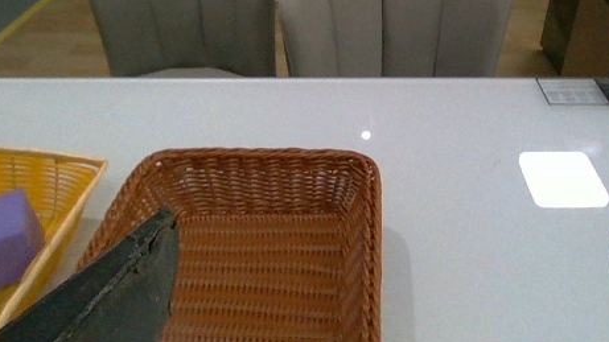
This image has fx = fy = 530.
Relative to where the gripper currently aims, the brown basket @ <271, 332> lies 0.077m to the left and 0.312m down.
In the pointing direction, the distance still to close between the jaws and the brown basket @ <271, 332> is 0.212m.
